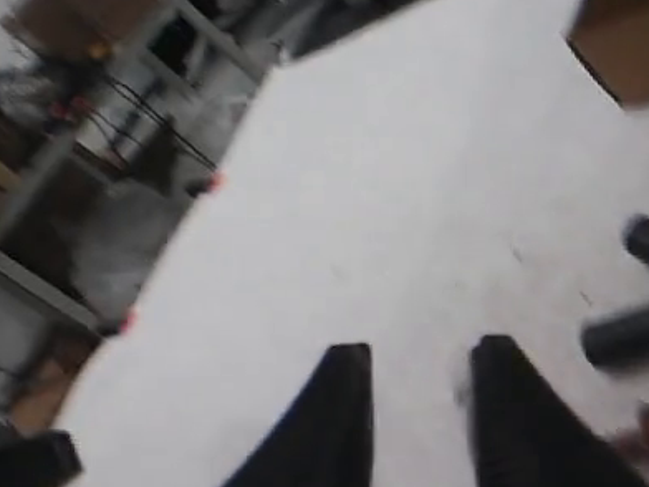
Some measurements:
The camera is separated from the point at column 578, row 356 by 276mm.
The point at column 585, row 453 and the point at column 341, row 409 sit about 25mm from each other.
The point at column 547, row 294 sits 303mm from the camera.
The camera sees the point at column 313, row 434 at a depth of 80mm.
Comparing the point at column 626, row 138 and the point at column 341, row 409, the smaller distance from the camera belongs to the point at column 341, row 409.
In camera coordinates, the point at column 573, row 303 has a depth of 289mm.
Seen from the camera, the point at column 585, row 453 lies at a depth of 71mm.
